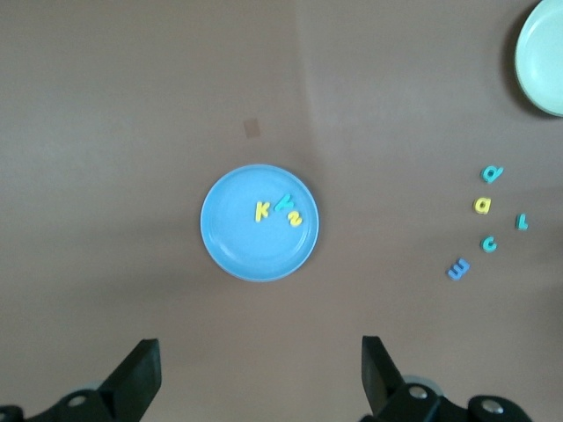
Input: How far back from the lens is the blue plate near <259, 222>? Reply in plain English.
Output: I'd say 58.8 cm.
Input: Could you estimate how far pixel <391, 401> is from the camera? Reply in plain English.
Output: The depth is 10.2 cm.
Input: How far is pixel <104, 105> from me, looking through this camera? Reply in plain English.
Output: Somewhere near 56.0 cm.
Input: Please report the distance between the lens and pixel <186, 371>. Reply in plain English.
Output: It's about 63.9 cm away.
